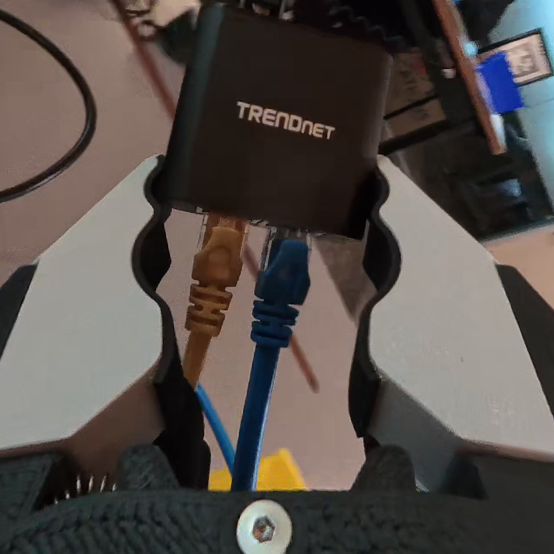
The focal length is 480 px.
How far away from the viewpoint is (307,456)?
581 mm

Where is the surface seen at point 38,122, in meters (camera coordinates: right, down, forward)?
(-0.191, -0.126, 0.359)

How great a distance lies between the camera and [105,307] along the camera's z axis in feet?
0.276

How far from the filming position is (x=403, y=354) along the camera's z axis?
7.7 centimetres

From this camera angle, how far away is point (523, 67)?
217.4 centimetres

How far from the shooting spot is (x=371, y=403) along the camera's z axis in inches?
3.03

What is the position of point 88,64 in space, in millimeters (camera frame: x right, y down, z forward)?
(-176, -201, 412)

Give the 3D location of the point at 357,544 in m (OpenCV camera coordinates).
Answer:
(0.008, 0.027, 0.054)

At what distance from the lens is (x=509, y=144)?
3633 millimetres

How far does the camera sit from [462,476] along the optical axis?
0.224ft

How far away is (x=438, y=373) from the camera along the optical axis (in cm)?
7.5

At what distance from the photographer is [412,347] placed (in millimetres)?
78
